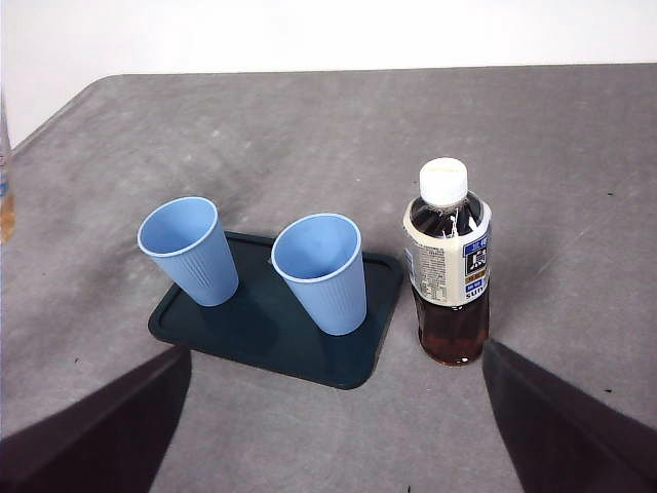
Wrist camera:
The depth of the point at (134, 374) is 10.1 cm.
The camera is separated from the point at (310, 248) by 46.3 cm.
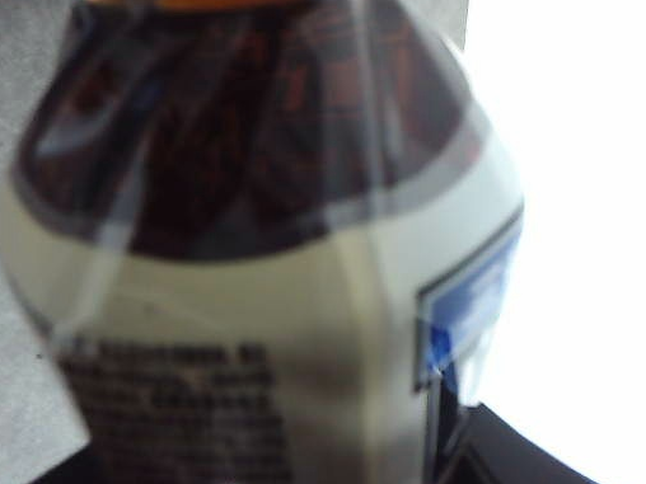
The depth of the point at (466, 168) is 28.3 cm.
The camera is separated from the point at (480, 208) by 29.1 cm.
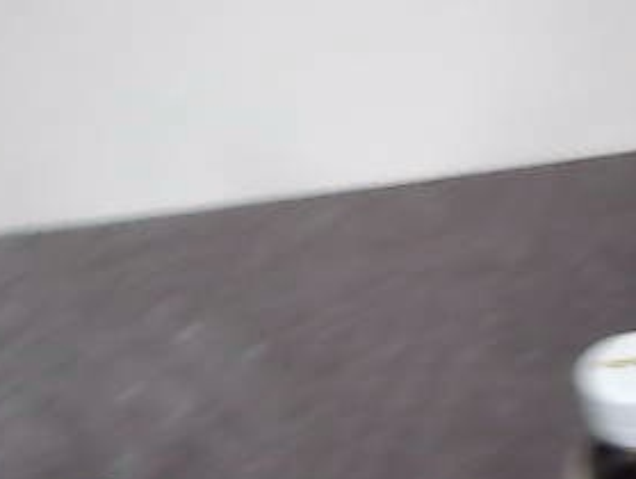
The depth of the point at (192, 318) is 81.0 cm.
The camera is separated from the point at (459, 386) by 61.7 cm.
